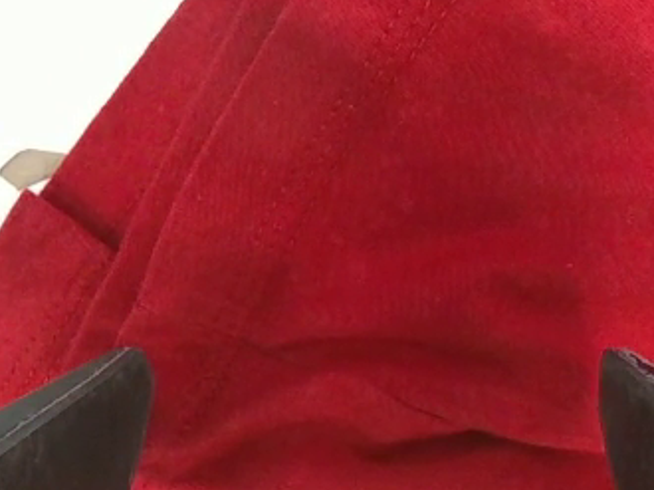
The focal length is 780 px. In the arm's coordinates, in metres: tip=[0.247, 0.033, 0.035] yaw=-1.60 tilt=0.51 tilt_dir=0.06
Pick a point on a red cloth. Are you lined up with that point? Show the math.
Red cloth: at (450, 141)
Spot straight below the gripper: (376, 334)
Gap right in the picture ≈ 0.015 m
Gap up in the picture ≈ 0.039 m
Picture right, in the arm's axes = (cos(yaw), sin(yaw)) = (cos(-1.60), sin(-1.60)) = (-0.029, -1.000)
Picture up, in the arm's axes = (-sin(yaw), cos(yaw)) = (1.000, -0.029)
Move = gap right · picture right + gap up · picture up = 0.015 · (-0.029, -1.000) + 0.039 · (1.000, -0.029) = (0.039, -0.016) m
New position = tip + move = (0.247, 0.033) + (0.039, -0.016) = (0.286, 0.017) m
Distance to move = √(0.039² + (-0.016)²) = 0.042 m
Lined up (within 0.02 m)? 0.042 ≥ 0.02, so no
